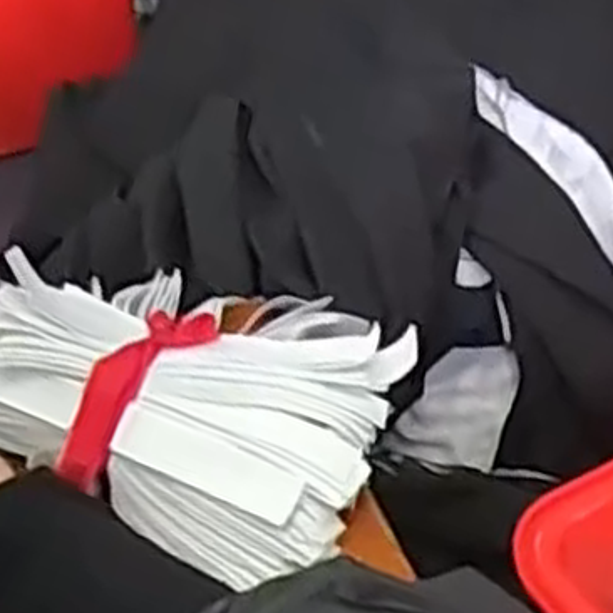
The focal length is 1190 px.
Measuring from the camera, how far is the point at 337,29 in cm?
103.9

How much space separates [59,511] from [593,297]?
0.568 metres

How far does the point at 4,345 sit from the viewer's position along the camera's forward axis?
85.8cm

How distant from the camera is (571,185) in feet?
3.656

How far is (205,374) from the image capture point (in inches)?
33.52

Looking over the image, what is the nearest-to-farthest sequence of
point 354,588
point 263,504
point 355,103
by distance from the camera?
1. point 354,588
2. point 263,504
3. point 355,103

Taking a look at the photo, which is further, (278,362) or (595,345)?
(595,345)

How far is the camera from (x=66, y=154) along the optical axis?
137.1cm

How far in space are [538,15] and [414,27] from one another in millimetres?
219

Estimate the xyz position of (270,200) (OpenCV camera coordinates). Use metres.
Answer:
(-0.030, -0.092, 1.028)

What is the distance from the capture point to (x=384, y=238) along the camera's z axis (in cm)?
100.8

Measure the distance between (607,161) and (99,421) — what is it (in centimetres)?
56.9

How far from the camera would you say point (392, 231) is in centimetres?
101.3

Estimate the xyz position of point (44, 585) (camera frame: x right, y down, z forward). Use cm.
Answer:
(-25.3, 27.2, 121.6)

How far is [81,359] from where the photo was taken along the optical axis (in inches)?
34.10

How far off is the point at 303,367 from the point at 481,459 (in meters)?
0.309

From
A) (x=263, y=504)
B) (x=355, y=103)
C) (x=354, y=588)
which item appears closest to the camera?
(x=354, y=588)

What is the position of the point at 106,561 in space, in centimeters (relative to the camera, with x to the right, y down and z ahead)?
(-19.7, 25.5, 123.5)

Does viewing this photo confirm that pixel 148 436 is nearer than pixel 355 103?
Yes

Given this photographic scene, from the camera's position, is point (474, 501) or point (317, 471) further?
point (474, 501)

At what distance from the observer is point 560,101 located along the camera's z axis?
1.147m

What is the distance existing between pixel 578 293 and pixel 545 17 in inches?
12.23

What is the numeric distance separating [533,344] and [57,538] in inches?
20.06
